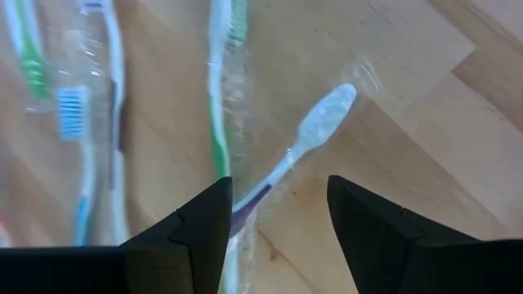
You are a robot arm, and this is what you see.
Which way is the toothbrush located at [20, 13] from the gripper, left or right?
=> Left
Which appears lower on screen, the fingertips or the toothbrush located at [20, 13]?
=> The fingertips
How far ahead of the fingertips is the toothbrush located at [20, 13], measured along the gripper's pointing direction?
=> Approx. 3.1 in
